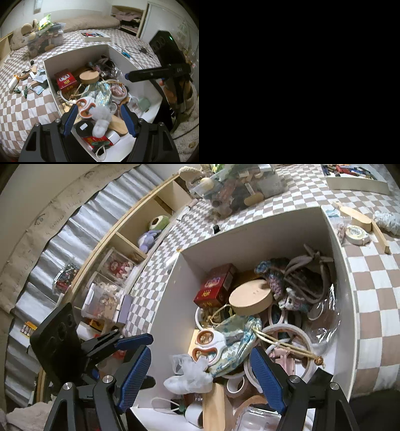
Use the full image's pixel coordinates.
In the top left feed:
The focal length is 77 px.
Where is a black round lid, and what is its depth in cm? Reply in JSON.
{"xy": [84, 128], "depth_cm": 17.2}
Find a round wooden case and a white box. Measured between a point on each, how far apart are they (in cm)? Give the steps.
Round wooden case: at (89, 76), depth ≈ 24.7 cm
White box: at (77, 55), depth ≈ 25.0 cm
Gap in the image plane ≈ 9.2 cm
Depth gap = 25.0 - 24.7 = 0.3 cm
Distance = √(gap in the image plane² + depth gap²) = √(9.2² + 0.3²) = 9.2 cm
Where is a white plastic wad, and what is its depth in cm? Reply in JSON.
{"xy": [102, 115], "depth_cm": 16.7}
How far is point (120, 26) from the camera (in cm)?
121.2
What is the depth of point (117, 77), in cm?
30.3
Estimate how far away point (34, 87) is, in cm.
24.0
